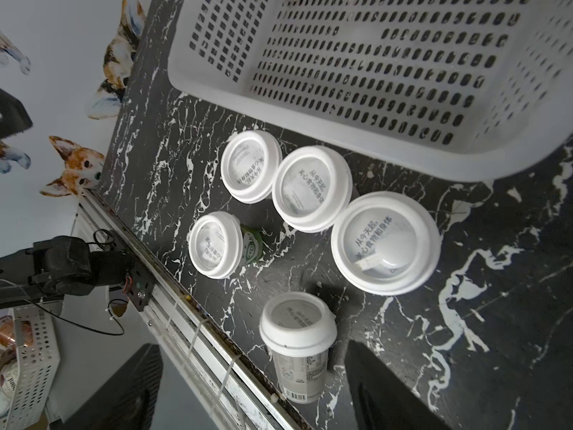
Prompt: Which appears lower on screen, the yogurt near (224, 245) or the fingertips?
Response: the fingertips

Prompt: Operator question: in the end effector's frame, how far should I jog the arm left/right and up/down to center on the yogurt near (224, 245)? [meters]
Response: left by 0.032m / down by 0.052m

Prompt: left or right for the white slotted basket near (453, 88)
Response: right

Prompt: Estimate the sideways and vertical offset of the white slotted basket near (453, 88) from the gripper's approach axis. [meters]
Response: right by 0.177m / up by 0.088m

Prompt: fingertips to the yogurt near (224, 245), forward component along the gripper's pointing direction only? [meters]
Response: 0.154m

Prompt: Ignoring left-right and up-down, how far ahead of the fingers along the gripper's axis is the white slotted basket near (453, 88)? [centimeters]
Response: 17.8cm

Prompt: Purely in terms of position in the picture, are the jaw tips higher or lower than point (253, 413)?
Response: higher

